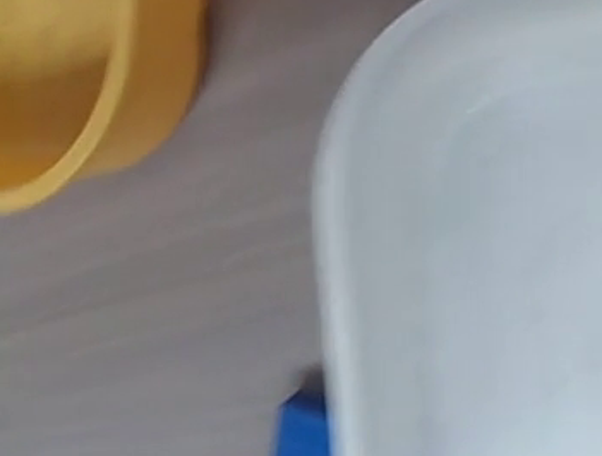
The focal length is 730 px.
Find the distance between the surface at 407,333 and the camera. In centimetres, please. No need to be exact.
around 22 centimetres

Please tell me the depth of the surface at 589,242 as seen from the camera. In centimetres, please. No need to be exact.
around 20 centimetres

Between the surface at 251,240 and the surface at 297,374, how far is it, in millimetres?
around 47 millimetres

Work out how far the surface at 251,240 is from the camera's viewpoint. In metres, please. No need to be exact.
around 0.24 metres

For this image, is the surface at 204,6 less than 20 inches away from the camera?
yes

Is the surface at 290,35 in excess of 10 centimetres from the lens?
yes

